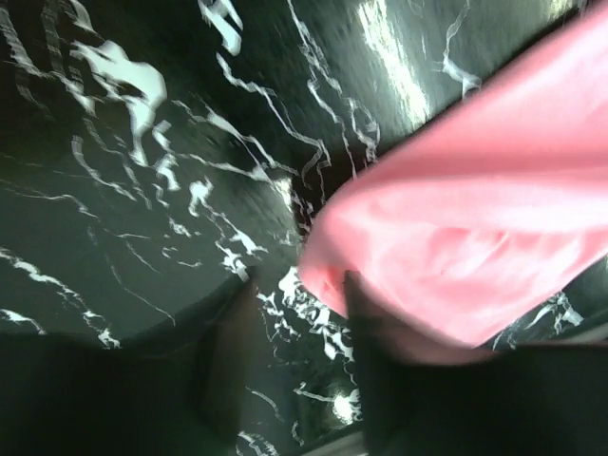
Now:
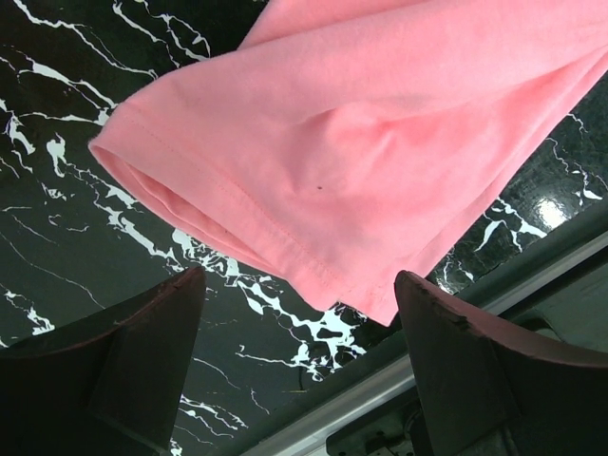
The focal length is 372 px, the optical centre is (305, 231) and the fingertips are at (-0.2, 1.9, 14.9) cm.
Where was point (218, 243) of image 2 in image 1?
[326, 297]
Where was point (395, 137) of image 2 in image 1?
[508, 241]
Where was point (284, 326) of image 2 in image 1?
[348, 371]
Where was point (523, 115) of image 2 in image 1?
[604, 239]
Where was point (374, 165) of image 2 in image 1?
[488, 260]
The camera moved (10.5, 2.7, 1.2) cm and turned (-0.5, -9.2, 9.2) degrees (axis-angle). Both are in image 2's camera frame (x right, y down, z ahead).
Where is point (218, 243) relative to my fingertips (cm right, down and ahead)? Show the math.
Same point in image 1: (326, 297)
Lens distortion: small
Without the rotation = (326, 297) rotated by (0.5, 9.2, -9.2) degrees = (397, 286)
Parallax in x = 397 - 218 = 179 px
Pixels from centre = 397 - 305 = 92 px
Depth = (focal length * move right - pixels from centre * move ahead) / parallax = (372 * 10.5 - 92 * 1.2) / 179 = (3906 - 110.4) / 179 = 3795.6 / 179 = 21.2 cm
Right of the camera = (x - centre x) * depth / focal length = (218 - 305) * 21.2 / 372 = -5.0 cm
Down from the camera = (y - centre y) * depth / focal length = (243 - 231) * 21.2 / 372 = 0.7 cm
Offset = (right, down, depth) - fingertips = (-5.0, 0.7, 21.2) - (-0.2, 1.9, 14.9) = (-4.8, -1.2, 6.3) cm
Between the fingers? no
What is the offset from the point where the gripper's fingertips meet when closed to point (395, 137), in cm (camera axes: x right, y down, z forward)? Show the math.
Same point in image 1: (508, 241)
Lens distortion: small
Without the rotation = (508, 241) rotated by (0.5, 9.2, -9.2) degrees = (592, 197)
Parallax in x = 592 - 395 = 197 px
Pixels from centre = 592 - 305 = 287 px
Depth = (focal length * move right - pixels from centre * move ahead) / parallax = (372 * 10.5 - 287 * 1.2) / 197 = (3906 - 344.4) / 197 = 3561.6 / 197 = 18.1 cm
Right of the camera = (x - centre x) * depth / focal length = (395 - 305) * 18.1 / 372 = 4.4 cm
Down from the camera = (y - centre y) * depth / focal length = (137 - 231) * 18.1 / 372 = -4.6 cm
Offset = (right, down, depth) - fingertips = (4.4, -4.6, 18.1) - (-0.2, 1.9, 14.9) = (4.6, -6.5, 3.2) cm
Between the fingers? no
